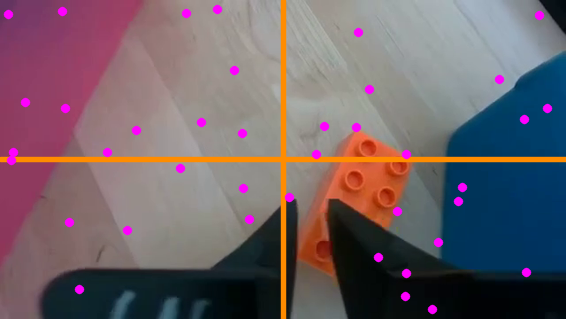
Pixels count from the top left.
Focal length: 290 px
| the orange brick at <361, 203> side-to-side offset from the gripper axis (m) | right: 0.022 |
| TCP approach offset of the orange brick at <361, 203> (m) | 0.011 |
